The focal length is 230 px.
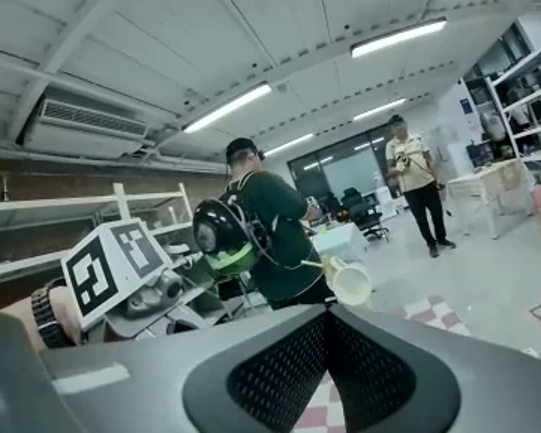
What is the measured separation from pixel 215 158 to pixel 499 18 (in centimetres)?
589.7

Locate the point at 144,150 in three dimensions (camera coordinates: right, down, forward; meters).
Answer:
(-1.800, -0.878, 3.078)

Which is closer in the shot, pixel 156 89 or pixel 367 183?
pixel 156 89

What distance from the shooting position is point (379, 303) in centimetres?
194.9

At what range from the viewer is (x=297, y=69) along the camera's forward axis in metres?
2.42

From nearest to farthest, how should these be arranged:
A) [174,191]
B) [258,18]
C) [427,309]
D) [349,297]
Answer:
[349,297]
[427,309]
[258,18]
[174,191]

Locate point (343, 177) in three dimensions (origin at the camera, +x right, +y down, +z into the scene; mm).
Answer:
(1584, -854, 4712)

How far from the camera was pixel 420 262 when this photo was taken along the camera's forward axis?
225.8 centimetres

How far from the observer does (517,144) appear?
6.538 ft

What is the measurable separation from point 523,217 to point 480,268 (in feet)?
4.04

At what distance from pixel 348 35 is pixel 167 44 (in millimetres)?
1995

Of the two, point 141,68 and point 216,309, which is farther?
point 216,309

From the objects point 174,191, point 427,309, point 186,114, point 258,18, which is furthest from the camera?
point 174,191

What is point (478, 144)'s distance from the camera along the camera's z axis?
4.03 metres

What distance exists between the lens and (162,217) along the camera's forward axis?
337.2 cm

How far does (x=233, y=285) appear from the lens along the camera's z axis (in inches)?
110.20

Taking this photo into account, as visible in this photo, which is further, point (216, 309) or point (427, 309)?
point (216, 309)

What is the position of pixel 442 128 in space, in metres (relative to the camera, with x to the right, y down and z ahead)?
(4.194, -2.209, 4.286)

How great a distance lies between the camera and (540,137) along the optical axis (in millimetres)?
1696

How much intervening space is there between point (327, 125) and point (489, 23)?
347.0cm

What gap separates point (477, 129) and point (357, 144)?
3.43 m

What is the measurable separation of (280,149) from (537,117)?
474.0 cm

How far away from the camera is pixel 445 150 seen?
14.176 feet
